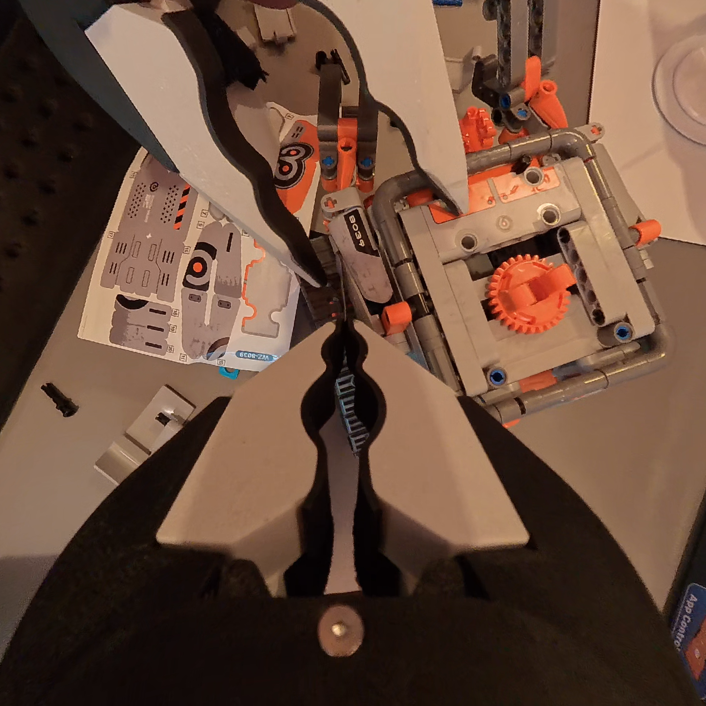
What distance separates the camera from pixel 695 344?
0.875 ft

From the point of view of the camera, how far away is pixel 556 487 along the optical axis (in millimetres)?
73

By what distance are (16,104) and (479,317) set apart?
297mm

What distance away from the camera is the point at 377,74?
0.349 ft

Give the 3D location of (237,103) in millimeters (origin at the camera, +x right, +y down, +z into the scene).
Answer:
(-74, -158, 252)

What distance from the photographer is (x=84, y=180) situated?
0.234m

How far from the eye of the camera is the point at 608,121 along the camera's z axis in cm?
28.3

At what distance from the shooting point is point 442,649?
0.047m

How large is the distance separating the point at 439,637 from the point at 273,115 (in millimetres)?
276

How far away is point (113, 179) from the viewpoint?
0.797ft

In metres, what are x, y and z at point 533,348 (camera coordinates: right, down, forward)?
(0.064, -0.001, 0.142)

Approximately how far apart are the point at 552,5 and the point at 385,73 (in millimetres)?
85

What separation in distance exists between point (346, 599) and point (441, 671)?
0.014 metres

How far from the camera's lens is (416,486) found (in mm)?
73

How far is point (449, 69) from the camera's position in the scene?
0.918 ft

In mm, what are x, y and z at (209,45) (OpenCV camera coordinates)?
(-43, -91, 118)
